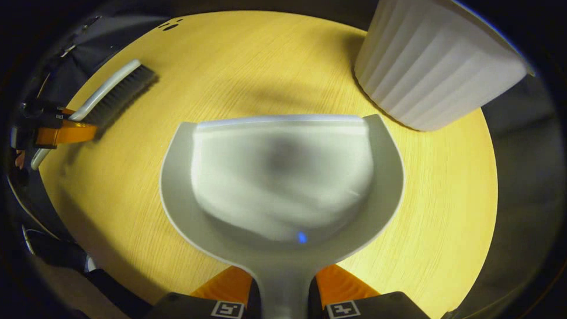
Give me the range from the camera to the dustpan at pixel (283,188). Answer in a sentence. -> Looking through the camera, the dustpan at pixel (283,188) is about 17.2 centimeters away.
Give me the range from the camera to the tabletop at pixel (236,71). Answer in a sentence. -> Looking through the camera, the tabletop at pixel (236,71) is about 28.1 centimeters away.
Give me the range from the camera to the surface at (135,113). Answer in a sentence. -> Looking through the camera, the surface at (135,113) is about 24.6 centimeters away.
